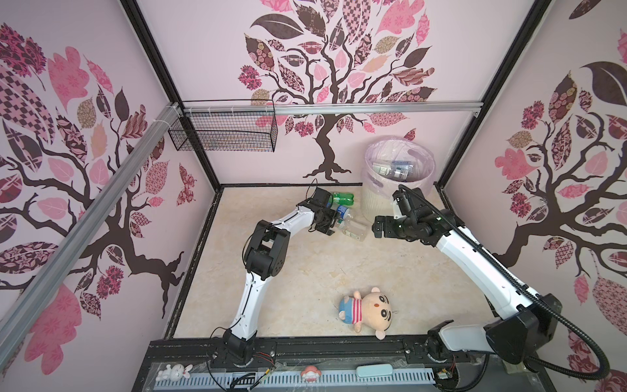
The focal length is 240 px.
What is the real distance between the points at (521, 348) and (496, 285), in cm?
10.4
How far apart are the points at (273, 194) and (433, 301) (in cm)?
84.6
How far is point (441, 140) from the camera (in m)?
1.112
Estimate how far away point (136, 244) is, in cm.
72.2
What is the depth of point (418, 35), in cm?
77.7
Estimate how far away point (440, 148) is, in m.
1.156
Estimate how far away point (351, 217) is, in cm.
104.8
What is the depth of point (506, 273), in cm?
44.6
